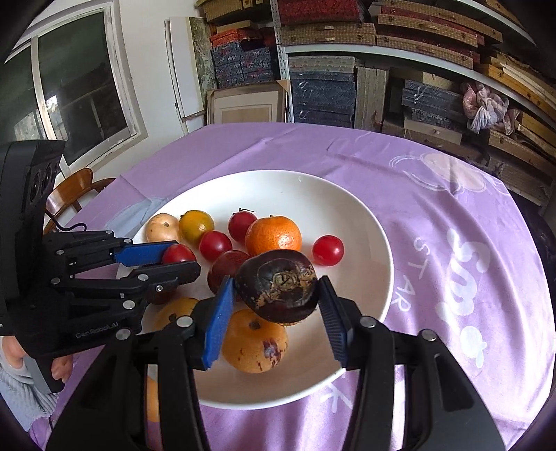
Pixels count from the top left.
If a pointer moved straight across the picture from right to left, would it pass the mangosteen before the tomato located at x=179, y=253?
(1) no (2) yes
2
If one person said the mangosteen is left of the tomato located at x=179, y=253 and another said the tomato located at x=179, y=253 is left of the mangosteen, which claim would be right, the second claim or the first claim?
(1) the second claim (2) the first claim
1
